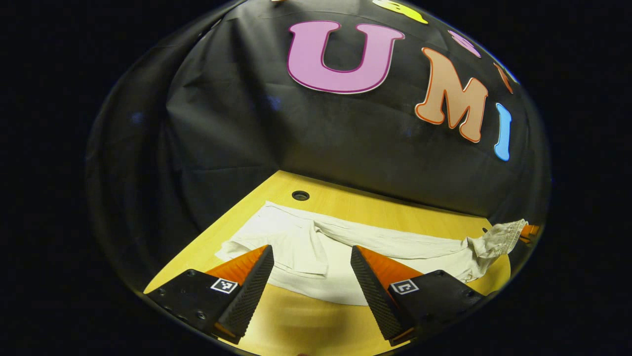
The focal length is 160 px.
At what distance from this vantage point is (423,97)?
8.8cm

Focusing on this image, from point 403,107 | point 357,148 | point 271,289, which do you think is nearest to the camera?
point 271,289

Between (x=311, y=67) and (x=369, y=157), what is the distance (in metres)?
0.108

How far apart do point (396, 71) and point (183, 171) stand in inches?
10.61

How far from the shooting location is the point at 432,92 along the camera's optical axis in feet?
0.270

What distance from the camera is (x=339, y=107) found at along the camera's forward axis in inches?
4.67

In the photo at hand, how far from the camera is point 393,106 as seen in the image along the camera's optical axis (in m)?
0.103

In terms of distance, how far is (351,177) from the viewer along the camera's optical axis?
0.543ft

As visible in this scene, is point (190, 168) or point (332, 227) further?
point (190, 168)

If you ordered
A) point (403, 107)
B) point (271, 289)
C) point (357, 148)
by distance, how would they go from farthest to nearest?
1. point (357, 148)
2. point (403, 107)
3. point (271, 289)

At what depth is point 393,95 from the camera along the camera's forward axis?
3.81 inches

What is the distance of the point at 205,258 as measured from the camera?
70mm

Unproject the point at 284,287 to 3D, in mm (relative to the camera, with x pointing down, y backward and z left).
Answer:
(68, -69, 18)

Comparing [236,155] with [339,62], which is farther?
[236,155]

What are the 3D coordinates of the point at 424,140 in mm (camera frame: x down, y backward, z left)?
(-41, -114, -98)

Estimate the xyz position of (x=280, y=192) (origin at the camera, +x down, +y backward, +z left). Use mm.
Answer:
(13, -154, 35)

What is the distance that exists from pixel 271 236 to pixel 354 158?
107mm

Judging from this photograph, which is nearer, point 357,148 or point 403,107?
point 403,107

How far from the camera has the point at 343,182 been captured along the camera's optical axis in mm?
173

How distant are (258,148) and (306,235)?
12.0 cm

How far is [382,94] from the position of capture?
0.099 meters

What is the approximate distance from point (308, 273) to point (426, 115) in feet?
0.522
